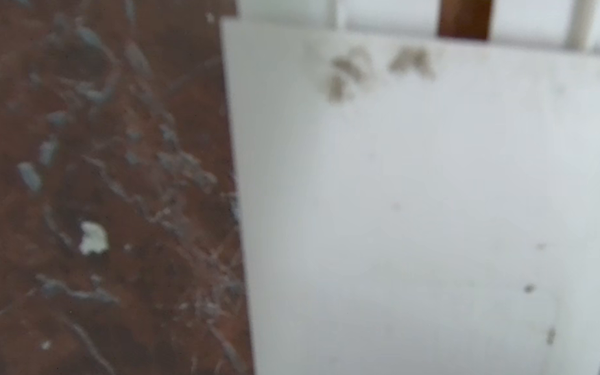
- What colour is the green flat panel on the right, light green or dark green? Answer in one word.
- White
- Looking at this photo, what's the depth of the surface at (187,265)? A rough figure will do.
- Looks like 9 centimetres.
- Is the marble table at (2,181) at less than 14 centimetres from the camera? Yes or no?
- yes
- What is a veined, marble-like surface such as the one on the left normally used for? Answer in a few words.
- As a tabletop, counter or floor
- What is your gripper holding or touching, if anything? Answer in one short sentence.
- My gripper isn't visible in the photo, so I can't see it holding or touching anything.
